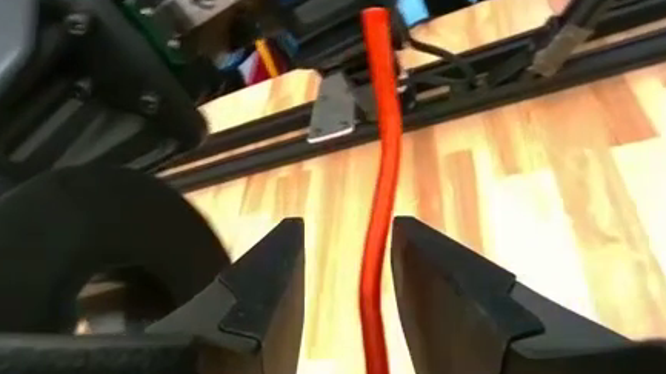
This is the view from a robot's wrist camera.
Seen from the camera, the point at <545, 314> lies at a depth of 67 millimeters.
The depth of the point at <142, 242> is 102 millimeters.
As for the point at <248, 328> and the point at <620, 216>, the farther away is the point at <620, 216>.
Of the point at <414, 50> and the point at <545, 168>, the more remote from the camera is the point at <414, 50>.
